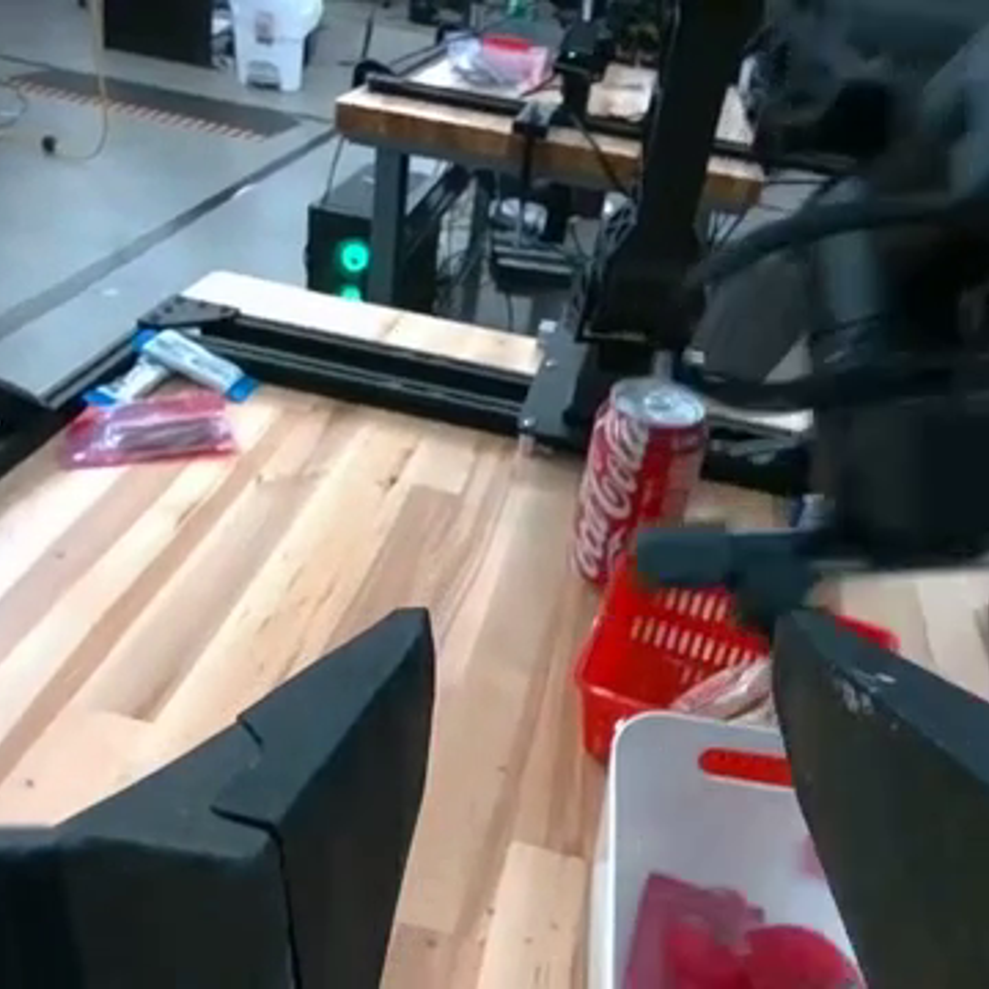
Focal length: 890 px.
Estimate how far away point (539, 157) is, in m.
1.60
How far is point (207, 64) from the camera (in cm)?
528.5
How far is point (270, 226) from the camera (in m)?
3.48
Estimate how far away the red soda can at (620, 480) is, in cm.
50.7
